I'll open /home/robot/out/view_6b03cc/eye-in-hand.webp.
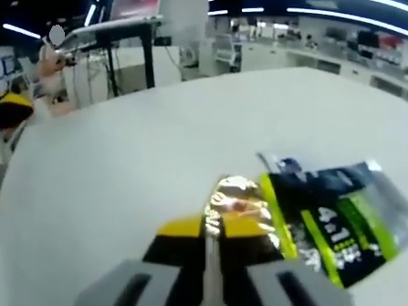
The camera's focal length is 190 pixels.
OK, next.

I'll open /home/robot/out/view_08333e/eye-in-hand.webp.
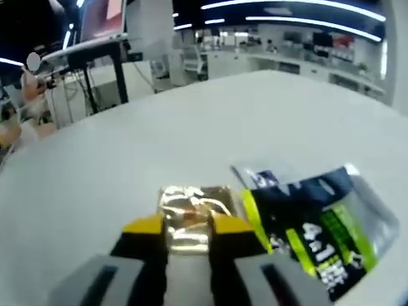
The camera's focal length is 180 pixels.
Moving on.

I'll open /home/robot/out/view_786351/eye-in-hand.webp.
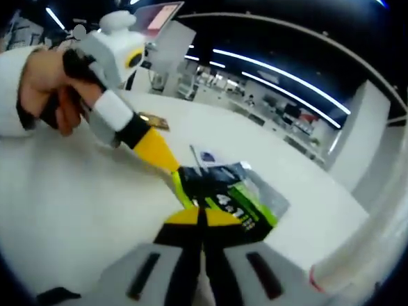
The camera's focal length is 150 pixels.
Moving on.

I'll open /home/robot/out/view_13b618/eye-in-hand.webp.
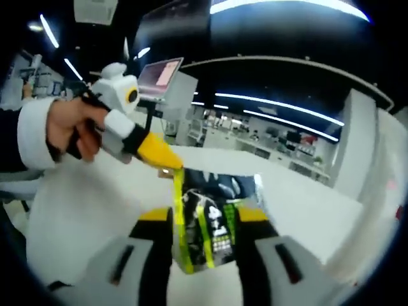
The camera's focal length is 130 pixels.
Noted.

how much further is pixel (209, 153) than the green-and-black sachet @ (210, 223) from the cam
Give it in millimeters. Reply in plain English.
By about 505 mm.
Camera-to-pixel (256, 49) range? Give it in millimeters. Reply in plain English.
About 2017 mm.
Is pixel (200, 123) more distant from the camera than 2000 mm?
Yes
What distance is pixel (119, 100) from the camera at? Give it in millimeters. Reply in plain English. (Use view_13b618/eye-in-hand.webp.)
Roughly 155 mm from the viewpoint.
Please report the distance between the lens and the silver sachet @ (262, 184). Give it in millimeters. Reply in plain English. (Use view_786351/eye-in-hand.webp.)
237 mm, roughly.
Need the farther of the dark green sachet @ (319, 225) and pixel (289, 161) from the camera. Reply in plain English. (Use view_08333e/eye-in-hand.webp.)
Pixel (289, 161) lies farther out.
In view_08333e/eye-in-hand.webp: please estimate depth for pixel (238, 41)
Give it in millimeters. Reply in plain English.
It's about 4177 mm away.
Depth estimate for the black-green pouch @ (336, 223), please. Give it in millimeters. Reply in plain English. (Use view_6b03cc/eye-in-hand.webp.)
Looks like 117 mm.
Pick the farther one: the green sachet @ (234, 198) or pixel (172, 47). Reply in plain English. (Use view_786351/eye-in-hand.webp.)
Looks like pixel (172, 47).
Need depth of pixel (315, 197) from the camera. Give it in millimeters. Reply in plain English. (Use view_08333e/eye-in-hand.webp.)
Its depth is about 137 mm.
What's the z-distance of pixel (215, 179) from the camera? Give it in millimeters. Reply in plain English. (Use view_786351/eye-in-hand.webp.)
That's 193 mm.
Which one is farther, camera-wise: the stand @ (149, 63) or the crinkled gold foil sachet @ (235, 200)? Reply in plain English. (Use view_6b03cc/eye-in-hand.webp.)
It's the stand.
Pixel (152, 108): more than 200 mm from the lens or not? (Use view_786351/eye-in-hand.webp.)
Yes
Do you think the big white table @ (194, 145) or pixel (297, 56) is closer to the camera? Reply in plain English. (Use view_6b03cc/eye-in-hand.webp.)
It looks like the big white table @ (194, 145) is nearer.
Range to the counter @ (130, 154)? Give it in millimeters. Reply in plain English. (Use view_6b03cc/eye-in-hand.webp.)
The depth is 221 mm.
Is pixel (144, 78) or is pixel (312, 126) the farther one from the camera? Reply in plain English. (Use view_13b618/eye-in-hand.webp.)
Pixel (312, 126) is the farther one.
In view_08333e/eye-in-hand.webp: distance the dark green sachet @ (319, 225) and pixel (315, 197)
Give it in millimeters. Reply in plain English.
Approximately 35 mm.
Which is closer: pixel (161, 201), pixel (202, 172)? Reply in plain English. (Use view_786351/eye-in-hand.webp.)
Pixel (161, 201) is in front.
